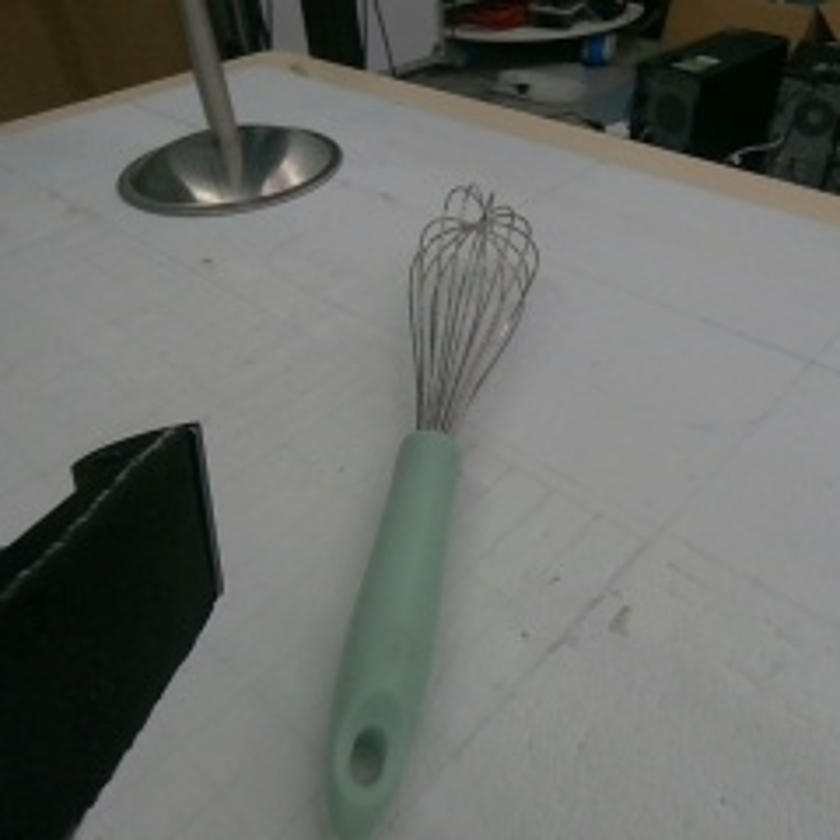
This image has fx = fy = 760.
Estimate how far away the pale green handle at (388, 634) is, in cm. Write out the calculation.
True size ≈ 2.3 cm
Edge pixels: (350, 628), (433, 642)
Size in the image = √((433 − 350)² + (642 − 628)²) = 84 px
Distance = focal length × true size ÷ size in the image = 760 × 2.3 ÷ 84 = 20.8 cm
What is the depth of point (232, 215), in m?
0.460
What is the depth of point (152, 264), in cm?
41.7
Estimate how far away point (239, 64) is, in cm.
70.9
